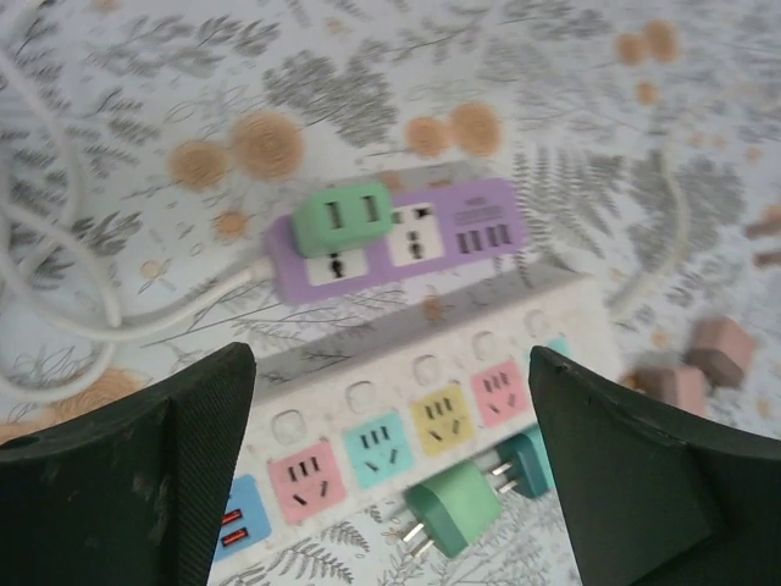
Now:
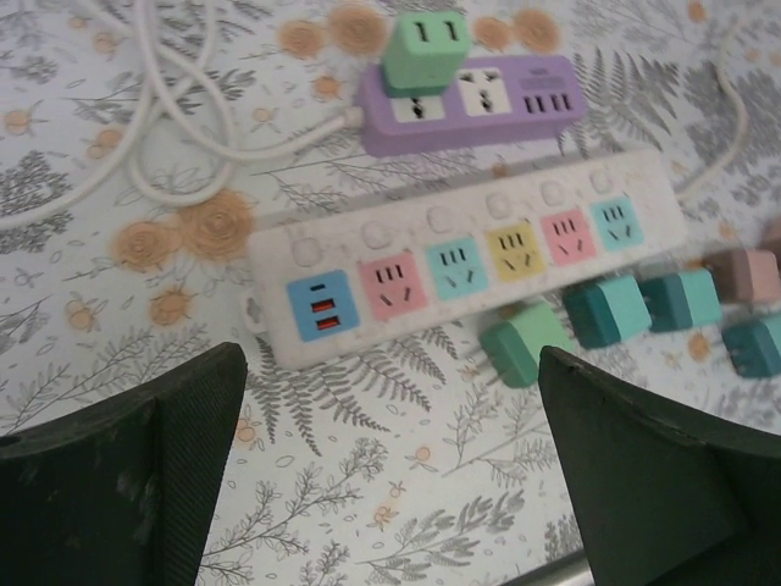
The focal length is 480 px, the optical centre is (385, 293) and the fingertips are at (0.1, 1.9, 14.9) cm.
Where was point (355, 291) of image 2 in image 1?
[265, 495]
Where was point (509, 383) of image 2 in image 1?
[436, 546]
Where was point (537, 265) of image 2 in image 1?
[466, 430]
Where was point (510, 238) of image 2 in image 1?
[438, 405]
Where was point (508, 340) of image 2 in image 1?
[433, 514]
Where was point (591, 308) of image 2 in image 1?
[520, 459]
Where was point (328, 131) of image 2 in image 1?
[232, 287]
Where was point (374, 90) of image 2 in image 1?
[284, 251]
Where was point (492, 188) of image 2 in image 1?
[420, 349]
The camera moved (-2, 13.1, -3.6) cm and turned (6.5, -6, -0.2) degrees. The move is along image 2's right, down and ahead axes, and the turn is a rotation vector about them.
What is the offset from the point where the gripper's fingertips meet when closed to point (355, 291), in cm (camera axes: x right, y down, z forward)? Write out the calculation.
Match in image 1: (265, 495)
Lens distortion: small
Corrected for the turn = (265, 495) rotated by (-6.5, 6, 0.2) degrees = (311, 557)
Disparity in y = 557 - 291 = 266 px
Pixels from centre = 557 - 293 = 264 px
Depth = (focal length * move down - pixels from centre * move ahead) / disparity = (480 * 13.1 - 264 * (-3.6)) / 266 = (6288 - (-950.4)) / 266 = 7238.4 / 266 = 27.2 cm
Right of the camera = (x - centre x) * depth / focal length = (355 - 385) * 27.2 / 480 = -1.7 cm
Down from the camera = (y - centre y) * depth / focal length = (291 - 293) * 27.2 / 480 = -0.1 cm
Offset = (right, down, depth) - fingertips = (-1.7, -0.1, 27.2) - (0.1, 1.9, 14.9) = (-1.8, -2.0, 12.3) cm
Between the fingers? no
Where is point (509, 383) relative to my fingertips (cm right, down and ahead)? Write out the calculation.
Match in image 1: (436, 546)
Lens distortion: small
Corrected for the turn = (436, 546) rotated by (-6.5, 6, 0.2) degrees = (492, 626)
Disparity in y = 626 - 383 = 243 px
Pixels from centre = 626 - 293 = 333 px
Depth = (focal length * move down - pixels from centre * move ahead) / disparity = (480 * 13.1 - 333 * (-3.6)) / 243 = (6288 - (-1198.8)) / 243 = 7486.8 / 243 = 30.8 cm
Right of the camera = (x - centre x) * depth / focal length = (509 - 385) * 30.8 / 480 = 8.0 cm
Down from the camera = (y - centre y) * depth / focal length = (383 - 293) * 30.8 / 480 = 5.8 cm
Offset = (right, down, depth) - fingertips = (8.0, 5.8, 30.8) - (0.1, 1.9, 14.9) = (7.9, 3.9, 15.9) cm
Between the fingers? no
